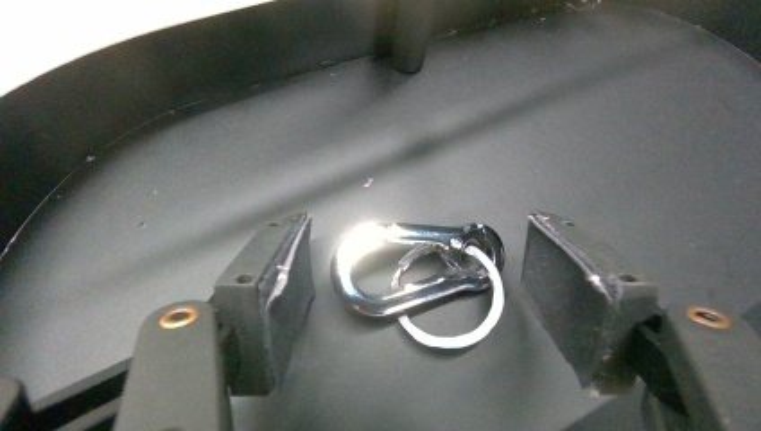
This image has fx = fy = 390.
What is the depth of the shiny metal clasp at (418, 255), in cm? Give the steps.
True size ≈ 2.2 cm
Edges: (418, 225), (418, 306)
Size in the image = 306 - 225 = 81 px
Distance from the camera = focal length × true size / size in the image = 390 × 2.2 / 81 = 10.6 cm
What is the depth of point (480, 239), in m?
0.113
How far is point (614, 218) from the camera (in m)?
0.127
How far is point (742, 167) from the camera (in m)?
0.141
